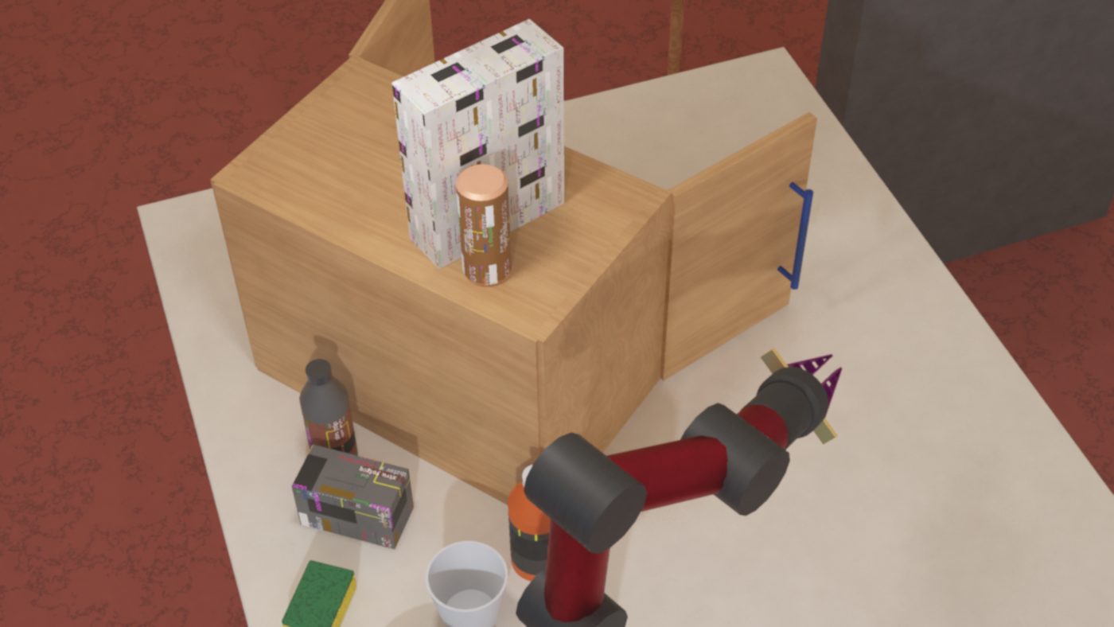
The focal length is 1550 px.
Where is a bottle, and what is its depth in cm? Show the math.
Pixel: (327, 410)
Edges: (302, 413), (349, 405)
Apparent size = √((349 − 302)² + (413 − 405)²) = 48 px
Physical size ≈ 5.6 cm
Depth = focal length × physical size ÷ apparent size = 1550 × 5.6 ÷ 48 = 180.8 cm
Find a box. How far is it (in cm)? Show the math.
Pixel: (481, 125)
Edges: (403, 181), (562, 107)
Apparent size = √((562 − 403)² + (181 − 107)²) = 175 px
Physical size ≈ 18.4 cm
Depth = focal length × physical size ÷ apparent size = 1550 × 18.4 ÷ 175 = 163.0 cm
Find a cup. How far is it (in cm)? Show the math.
Pixel: (467, 584)
Edges: (426, 584), (506, 584)
Apparent size = 506 − 426 = 80 px
Physical size ≈ 9.0 cm
Depth = focal length × physical size ÷ apparent size = 1550 × 9.0 ÷ 80 = 174.4 cm
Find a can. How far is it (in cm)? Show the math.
Pixel: (484, 223)
Edges: (459, 225), (509, 223)
Apparent size = √((509 − 459)² + (225 − 223)²) = 50 px
Physical size ≈ 5.2 cm
Depth = focal length × physical size ÷ apparent size = 1550 × 5.2 ÷ 50 = 161.2 cm
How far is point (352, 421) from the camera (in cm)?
196.4
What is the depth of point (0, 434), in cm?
294.2
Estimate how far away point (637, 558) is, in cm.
182.6
